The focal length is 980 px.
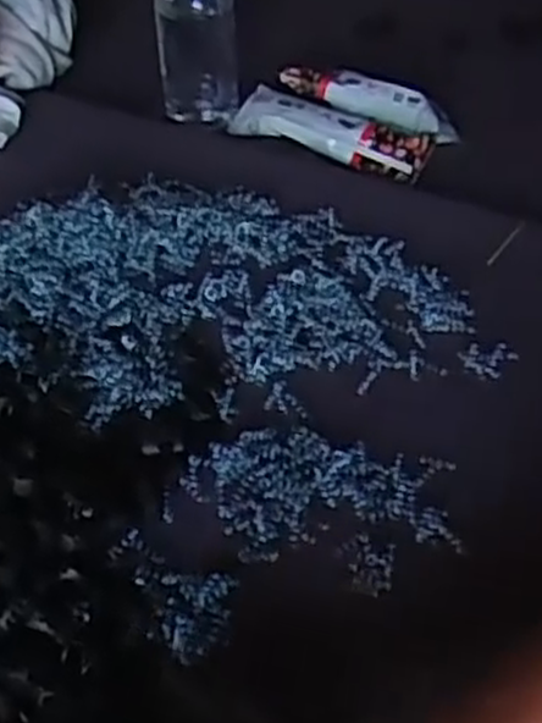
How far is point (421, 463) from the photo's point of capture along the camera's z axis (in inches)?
20.30

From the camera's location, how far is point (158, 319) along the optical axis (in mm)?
581

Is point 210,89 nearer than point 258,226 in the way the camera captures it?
No

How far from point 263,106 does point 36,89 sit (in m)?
0.18

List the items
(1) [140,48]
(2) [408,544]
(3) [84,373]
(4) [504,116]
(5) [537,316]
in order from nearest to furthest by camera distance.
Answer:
(2) [408,544] → (3) [84,373] → (5) [537,316] → (4) [504,116] → (1) [140,48]

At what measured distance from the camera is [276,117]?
73.7cm

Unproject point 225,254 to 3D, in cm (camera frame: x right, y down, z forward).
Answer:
(-2.9, -6.9, 62.5)

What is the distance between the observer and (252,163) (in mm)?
716

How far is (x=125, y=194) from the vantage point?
2.158 feet

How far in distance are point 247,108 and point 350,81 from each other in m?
0.08

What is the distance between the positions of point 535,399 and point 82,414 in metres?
0.32

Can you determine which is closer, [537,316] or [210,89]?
[537,316]

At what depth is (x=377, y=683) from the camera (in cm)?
41.5

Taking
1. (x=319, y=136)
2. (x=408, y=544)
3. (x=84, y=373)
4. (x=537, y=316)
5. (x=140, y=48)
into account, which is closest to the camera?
(x=408, y=544)

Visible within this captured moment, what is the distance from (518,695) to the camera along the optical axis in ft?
1.21

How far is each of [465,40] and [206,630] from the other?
0.62 meters

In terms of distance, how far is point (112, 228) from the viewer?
61.4cm

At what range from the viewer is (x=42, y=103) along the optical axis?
767 millimetres

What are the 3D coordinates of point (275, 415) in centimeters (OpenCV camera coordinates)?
(0.2, 2.9, 53.5)

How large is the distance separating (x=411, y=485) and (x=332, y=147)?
12.21 inches

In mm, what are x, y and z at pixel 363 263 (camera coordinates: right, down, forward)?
(58, -63, 620)

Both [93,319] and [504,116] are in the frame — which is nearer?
[93,319]
